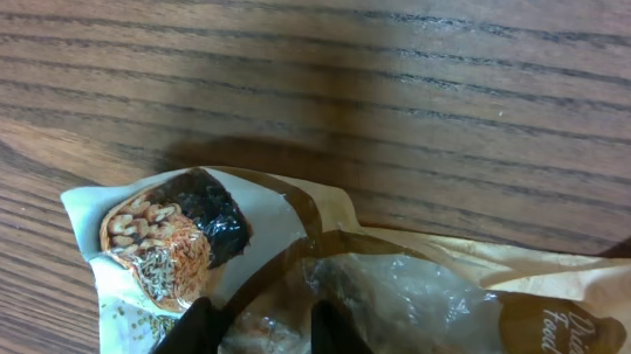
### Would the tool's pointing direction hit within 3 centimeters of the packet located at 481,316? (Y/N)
N

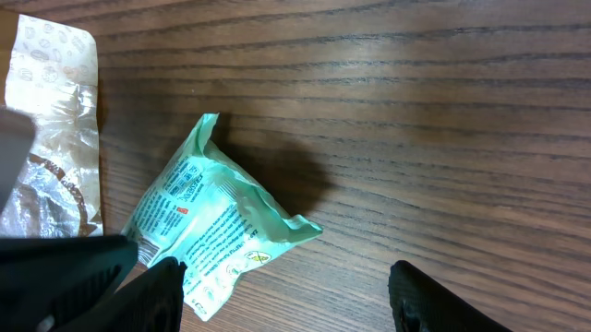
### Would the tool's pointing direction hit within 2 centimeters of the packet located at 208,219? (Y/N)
N

